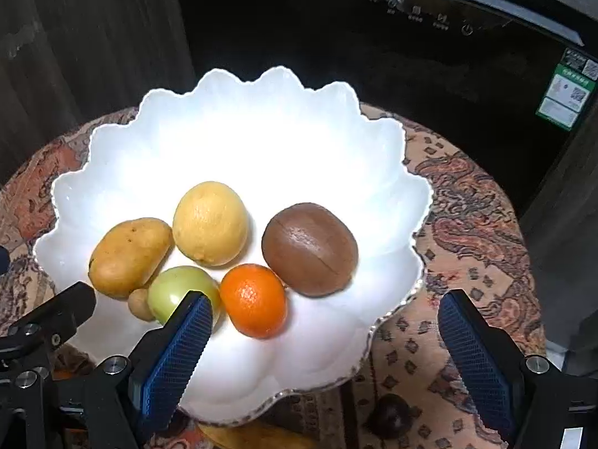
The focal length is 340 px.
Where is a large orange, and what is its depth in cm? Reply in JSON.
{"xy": [253, 295], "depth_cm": 19.0}
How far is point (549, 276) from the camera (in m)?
0.454
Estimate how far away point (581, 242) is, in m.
0.376
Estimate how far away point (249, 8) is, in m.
0.409
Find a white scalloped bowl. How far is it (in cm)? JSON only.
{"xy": [280, 142], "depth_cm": 29.8}
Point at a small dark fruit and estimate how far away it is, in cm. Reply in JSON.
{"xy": [389, 421], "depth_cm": 16.9}
